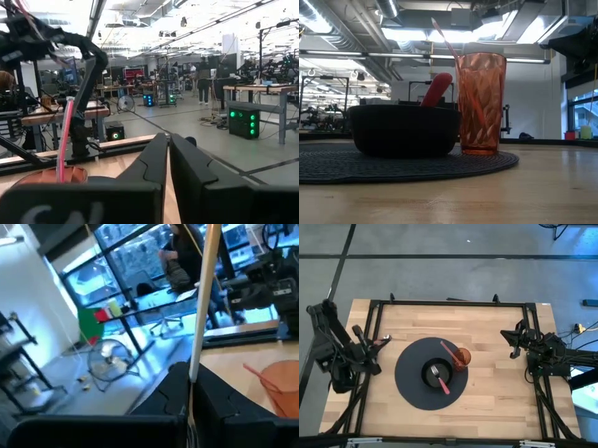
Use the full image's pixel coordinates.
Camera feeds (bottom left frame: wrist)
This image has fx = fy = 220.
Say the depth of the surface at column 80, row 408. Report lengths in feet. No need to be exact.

9 feet

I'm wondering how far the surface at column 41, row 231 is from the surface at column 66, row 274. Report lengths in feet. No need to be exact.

3 feet

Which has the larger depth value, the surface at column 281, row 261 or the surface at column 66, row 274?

The surface at column 66, row 274

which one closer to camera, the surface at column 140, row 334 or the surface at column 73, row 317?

The surface at column 140, row 334

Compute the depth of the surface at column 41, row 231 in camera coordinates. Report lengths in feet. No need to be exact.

13 feet

